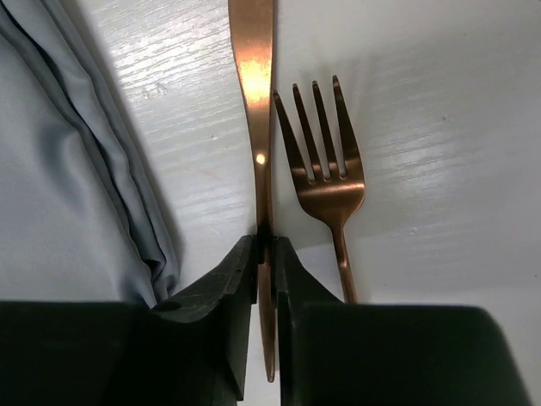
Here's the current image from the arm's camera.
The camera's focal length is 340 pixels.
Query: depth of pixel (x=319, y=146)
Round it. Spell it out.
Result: Twelve centimetres
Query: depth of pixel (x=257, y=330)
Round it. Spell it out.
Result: Eighteen centimetres
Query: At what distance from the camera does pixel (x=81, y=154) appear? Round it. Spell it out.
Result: Twelve centimetres
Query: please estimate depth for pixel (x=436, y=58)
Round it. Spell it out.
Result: Ten centimetres
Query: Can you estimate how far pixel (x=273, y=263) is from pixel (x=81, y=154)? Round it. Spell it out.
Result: Eight centimetres
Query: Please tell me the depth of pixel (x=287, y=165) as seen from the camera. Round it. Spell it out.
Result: Thirteen centimetres
